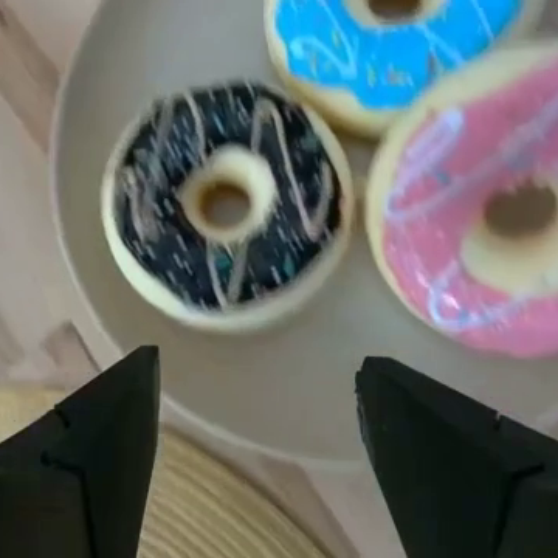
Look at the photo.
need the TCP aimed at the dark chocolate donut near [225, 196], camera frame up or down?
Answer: up
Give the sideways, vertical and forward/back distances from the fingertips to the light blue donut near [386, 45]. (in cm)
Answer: right by 3.9 centimetres; up by 7.1 centimetres; forward by 6.5 centimetres
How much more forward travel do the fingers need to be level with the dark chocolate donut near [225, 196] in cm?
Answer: 6.7 centimetres
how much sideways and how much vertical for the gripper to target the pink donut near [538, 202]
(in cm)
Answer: right by 7.4 centimetres; up by 3.1 centimetres
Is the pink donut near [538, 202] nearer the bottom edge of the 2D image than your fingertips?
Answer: no
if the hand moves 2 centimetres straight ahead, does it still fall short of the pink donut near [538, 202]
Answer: yes
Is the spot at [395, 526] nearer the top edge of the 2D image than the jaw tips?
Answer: no
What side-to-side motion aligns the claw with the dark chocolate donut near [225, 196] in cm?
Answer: left by 0.8 centimetres
